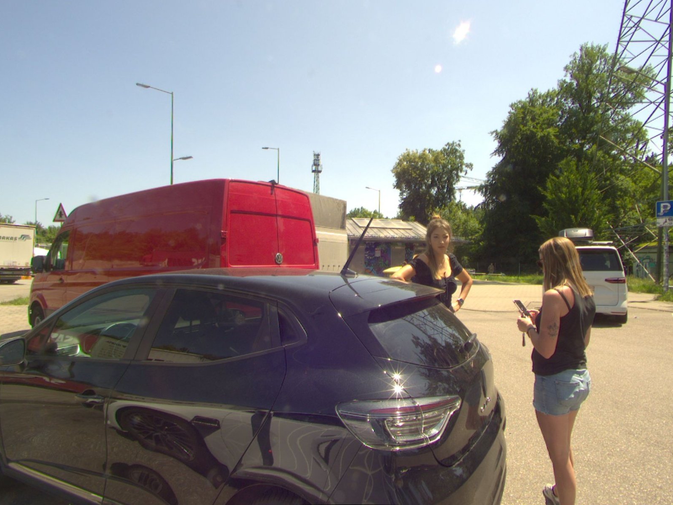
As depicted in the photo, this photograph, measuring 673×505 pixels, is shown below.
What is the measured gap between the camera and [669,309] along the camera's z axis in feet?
41.5

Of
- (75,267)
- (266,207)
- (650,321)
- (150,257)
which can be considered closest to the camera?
(266,207)

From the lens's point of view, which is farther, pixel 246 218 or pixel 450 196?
pixel 450 196

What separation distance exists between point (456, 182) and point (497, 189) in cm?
1560

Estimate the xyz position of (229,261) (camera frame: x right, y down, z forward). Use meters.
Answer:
(-1.27, 0.11, 4.97)

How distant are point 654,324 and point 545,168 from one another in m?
44.3

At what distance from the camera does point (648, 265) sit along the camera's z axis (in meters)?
36.2

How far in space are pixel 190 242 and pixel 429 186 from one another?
6133cm

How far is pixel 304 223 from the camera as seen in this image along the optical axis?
604 centimetres

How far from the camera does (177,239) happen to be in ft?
17.8

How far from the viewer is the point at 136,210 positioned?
6174 mm

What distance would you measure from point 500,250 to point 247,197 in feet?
174

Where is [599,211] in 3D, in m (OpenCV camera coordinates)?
(20.51, -3.11, 31.70)

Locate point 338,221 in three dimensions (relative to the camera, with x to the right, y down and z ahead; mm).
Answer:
(51, -671, 9357)

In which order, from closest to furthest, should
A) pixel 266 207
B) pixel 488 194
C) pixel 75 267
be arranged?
pixel 266 207, pixel 75 267, pixel 488 194

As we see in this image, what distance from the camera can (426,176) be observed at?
6472 cm

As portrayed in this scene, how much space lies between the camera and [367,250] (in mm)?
29425

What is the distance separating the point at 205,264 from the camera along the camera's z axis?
5015 millimetres

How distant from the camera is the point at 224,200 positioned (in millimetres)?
5010

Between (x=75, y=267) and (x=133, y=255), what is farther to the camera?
(x=75, y=267)

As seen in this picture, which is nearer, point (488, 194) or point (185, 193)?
point (185, 193)

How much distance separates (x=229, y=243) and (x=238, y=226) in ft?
0.78

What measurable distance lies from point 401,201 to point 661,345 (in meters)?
58.0
